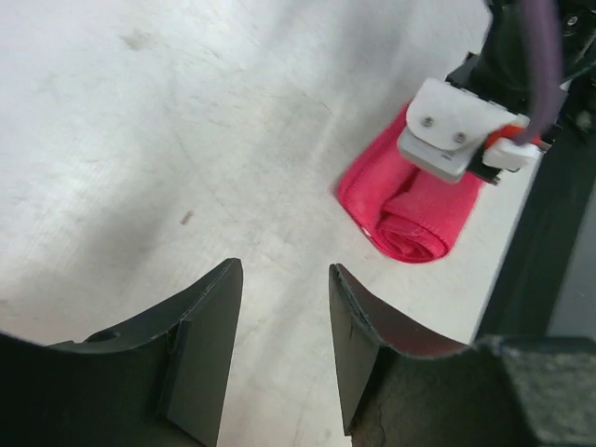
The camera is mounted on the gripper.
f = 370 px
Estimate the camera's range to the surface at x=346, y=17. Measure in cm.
33.7 cm

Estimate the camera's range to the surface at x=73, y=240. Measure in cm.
23.9 cm

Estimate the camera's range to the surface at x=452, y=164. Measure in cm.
19.9 cm

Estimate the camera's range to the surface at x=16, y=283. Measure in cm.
22.5 cm

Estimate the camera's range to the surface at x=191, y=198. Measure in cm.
27.4 cm

